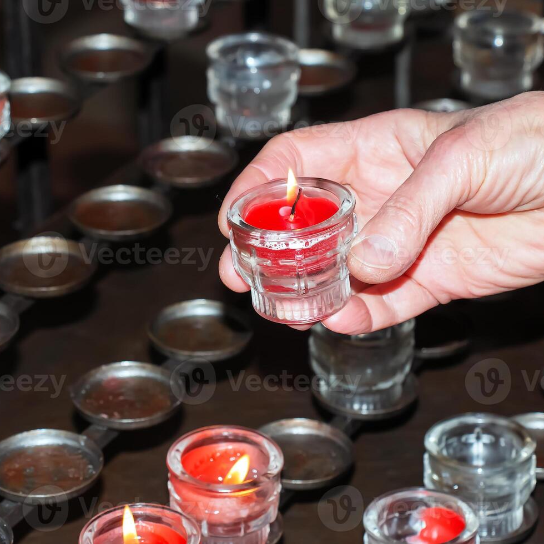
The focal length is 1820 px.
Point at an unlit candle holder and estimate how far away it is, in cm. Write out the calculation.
Location: (484, 471)
Edges: (445, 420), (528, 529)
Span in pixels = sqrt((528 - 445)**2 + (529 - 420)**2) = 137 px
True span ~ 6.4 cm
Depth = focal length * true span / span in pixels = 1820 * 6.4 / 137 = 85.0 cm
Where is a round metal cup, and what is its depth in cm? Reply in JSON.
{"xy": [43, 466], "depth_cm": 87.7}
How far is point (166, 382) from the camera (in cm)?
93.5
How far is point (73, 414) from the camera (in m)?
0.936
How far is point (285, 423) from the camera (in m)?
0.915
